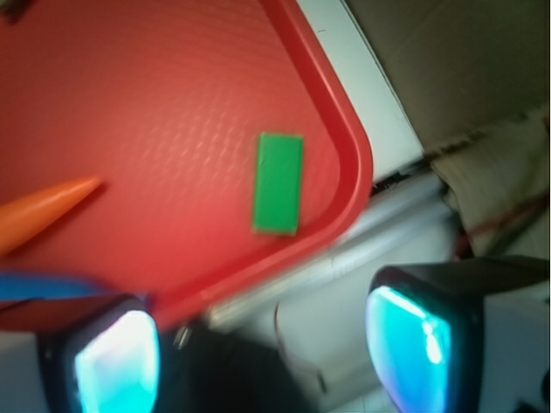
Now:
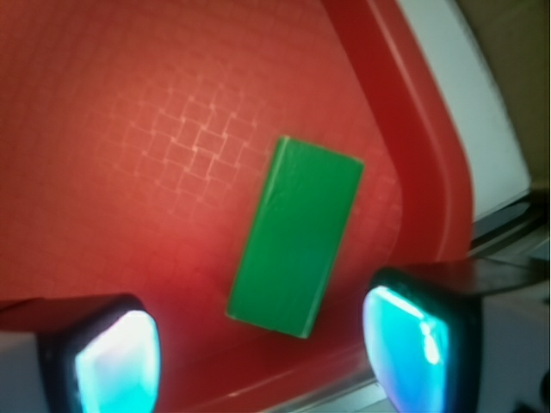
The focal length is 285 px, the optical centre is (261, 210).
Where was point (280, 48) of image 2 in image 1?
[280, 82]
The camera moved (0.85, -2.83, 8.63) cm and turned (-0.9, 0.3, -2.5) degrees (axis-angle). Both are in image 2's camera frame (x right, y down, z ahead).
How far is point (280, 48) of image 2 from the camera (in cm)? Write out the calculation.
In image 1: (280, 82)
Lens distortion: small
Corrected for the turn = (280, 82) rotated by (0.9, -0.3, 2.5) degrees = (284, 78)
Disparity in y = 78 − 48 = 30 px
Pixels from centre = 78 − 210 = -132 px
Depth = (focal length × move down − pixels from centre × move ahead) ÷ disparity = (285 × (-2.83) − (-132) × 8.63) ÷ 30 = (-806.55 − (-1139.16)) ÷ 30 = 332.61 ÷ 30 = 11.1 cm
